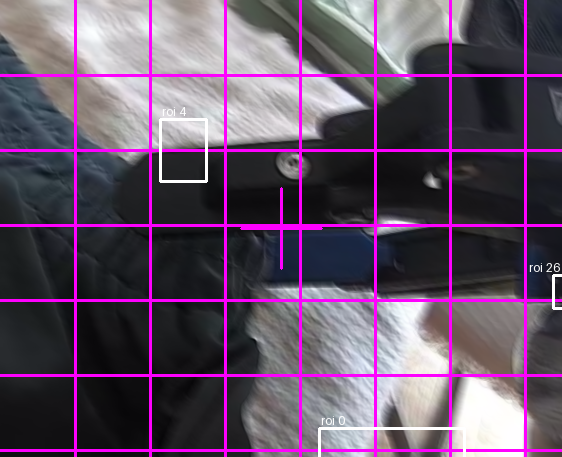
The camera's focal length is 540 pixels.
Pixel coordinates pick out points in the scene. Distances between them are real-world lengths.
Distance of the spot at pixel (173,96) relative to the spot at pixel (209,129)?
The segment joining the spot at pixel (209,129) and the spot at pixel (173,96) has a length of 2.8 centimeters.
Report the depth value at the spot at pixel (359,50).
From the lens, the spot at pixel (359,50) is about 37.7 centimeters away.
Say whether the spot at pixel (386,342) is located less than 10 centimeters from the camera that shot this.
no
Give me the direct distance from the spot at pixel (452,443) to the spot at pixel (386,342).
The real-world distance between the spot at pixel (452,443) and the spot at pixel (386,342) is approximately 69.5 centimeters.
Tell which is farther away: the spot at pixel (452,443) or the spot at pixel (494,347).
Between the spot at pixel (452,443) and the spot at pixel (494,347), the greater distance from the camera belongs to the spot at pixel (452,443).
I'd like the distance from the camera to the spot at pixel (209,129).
The z-distance from the camera to the spot at pixel (209,129) is 24.8 centimeters.
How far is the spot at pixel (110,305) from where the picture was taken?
The z-distance from the camera to the spot at pixel (110,305) is 11.3 centimeters.
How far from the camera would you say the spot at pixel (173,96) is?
From the lens, the spot at pixel (173,96) is about 25.6 centimeters away.
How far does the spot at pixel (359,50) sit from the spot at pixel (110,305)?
Measured point to point, the spot at pixel (110,305) and the spot at pixel (359,50) are 31.8 centimeters apart.
